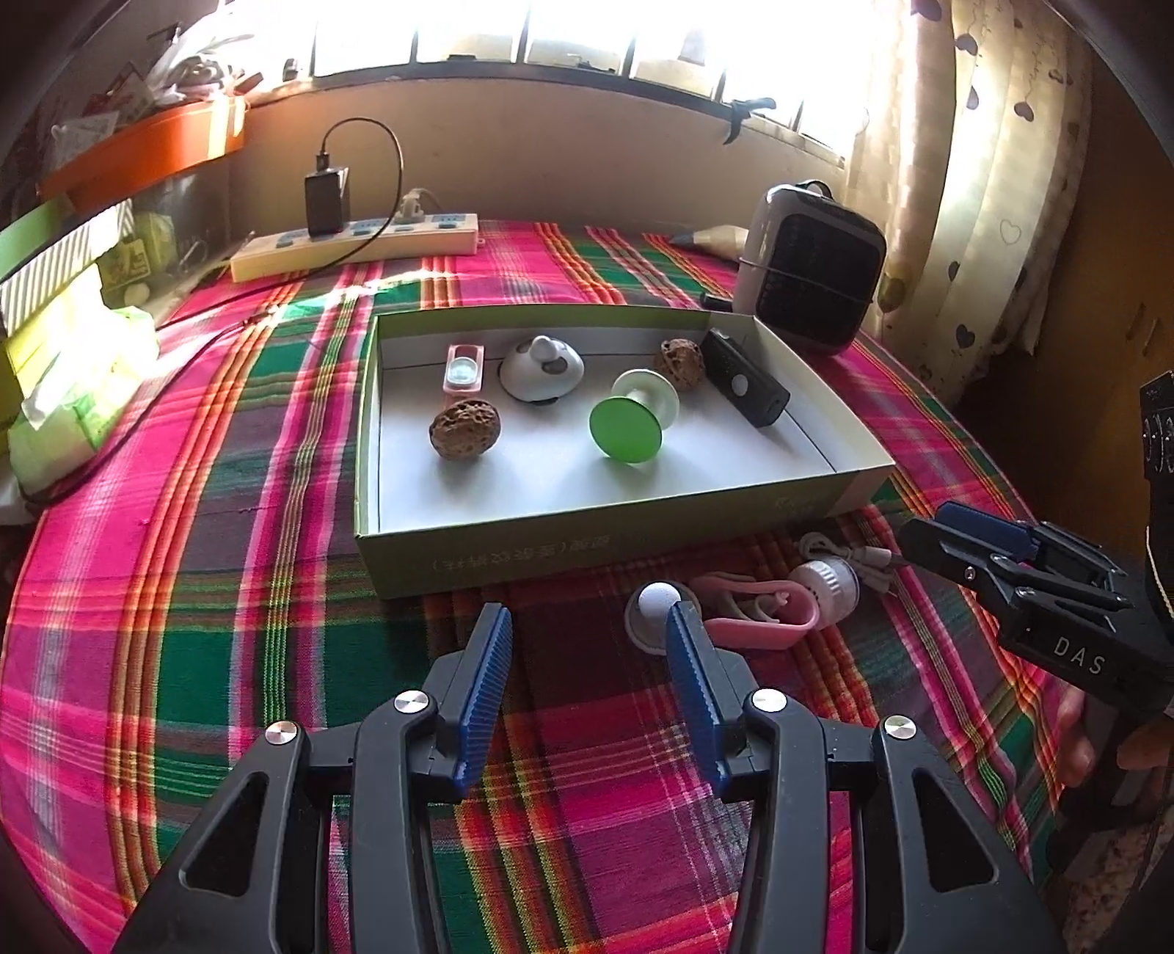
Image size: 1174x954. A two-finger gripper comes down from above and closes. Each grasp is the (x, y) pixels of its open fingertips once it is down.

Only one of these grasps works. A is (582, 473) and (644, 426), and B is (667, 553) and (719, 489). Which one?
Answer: A

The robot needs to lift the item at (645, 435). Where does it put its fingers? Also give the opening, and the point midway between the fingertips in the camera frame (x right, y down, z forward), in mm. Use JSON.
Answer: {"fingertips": [[555, 420], [688, 481]], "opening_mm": 67, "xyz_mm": [15, -22, 201]}

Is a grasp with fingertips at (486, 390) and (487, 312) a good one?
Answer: No

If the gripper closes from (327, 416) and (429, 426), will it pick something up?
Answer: Yes

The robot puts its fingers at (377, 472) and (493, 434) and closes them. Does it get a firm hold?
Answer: No

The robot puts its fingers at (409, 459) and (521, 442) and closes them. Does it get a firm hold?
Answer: Yes

